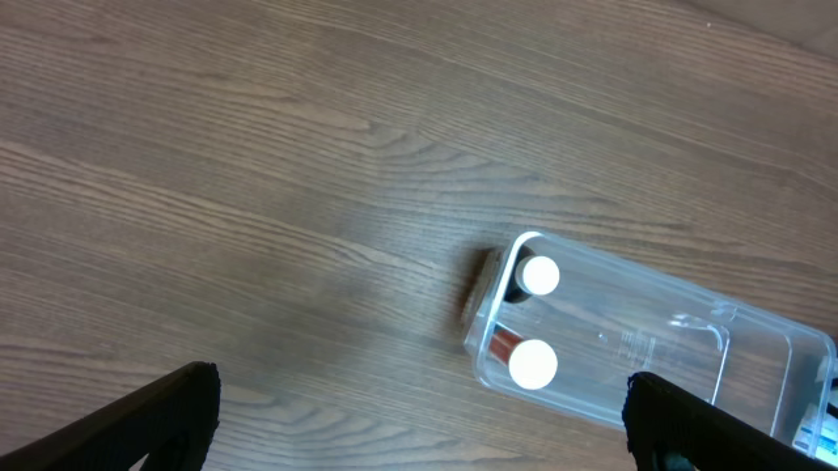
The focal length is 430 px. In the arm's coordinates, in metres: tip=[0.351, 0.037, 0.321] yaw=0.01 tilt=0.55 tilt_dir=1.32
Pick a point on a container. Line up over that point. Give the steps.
Container: at (623, 321)
Going straight down, the gripper lands at: (367, 296)
Error right in the picture ~ 0.273 m
Error up in the picture ~ -0.028 m
Picture right, in the arm's axes = (cos(yaw), sin(yaw)) = (cos(0.01), sin(0.01)) = (1.000, 0.010)
Picture up, in the arm's axes = (-sin(yaw), cos(yaw)) = (-0.010, 1.000)
Move = error right * picture right + error up * picture up = 0.273 * (1.000, 0.010) + (-0.028) * (-0.010, 1.000) = (0.273, -0.025) m
Target = tip + move = (0.351, 0.037) + (0.273, -0.025) = (0.624, 0.012) m
Length of the move = sqrt(0.273**2 + (-0.025)**2) = 0.274 m
Lined up to begin with (within 0.02 m)? 0.274 >= 0.02, so no
